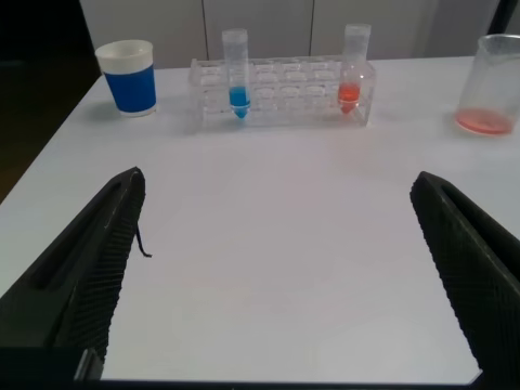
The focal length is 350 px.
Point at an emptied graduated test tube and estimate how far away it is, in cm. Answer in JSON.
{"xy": [235, 38], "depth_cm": 42.8}
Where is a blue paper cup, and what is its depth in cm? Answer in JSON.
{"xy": [122, 72], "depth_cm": 46.9}
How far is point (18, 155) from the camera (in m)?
1.844
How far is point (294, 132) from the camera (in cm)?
46.6
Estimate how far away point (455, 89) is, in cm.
55.1
